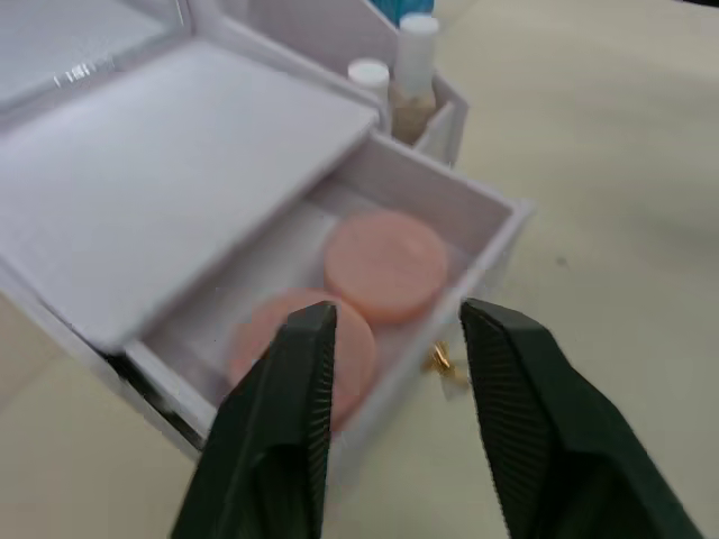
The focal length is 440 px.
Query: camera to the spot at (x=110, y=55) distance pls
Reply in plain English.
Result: The spot at (x=110, y=55) appears at a camera distance of 0.211 m.
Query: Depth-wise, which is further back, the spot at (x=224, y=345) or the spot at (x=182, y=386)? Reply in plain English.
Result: Of the pair the spot at (x=224, y=345) and the spot at (x=182, y=386), the one farther out is the spot at (x=224, y=345).
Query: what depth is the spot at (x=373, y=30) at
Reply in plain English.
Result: In this image, the depth of the spot at (x=373, y=30) is roughly 0.303 m.
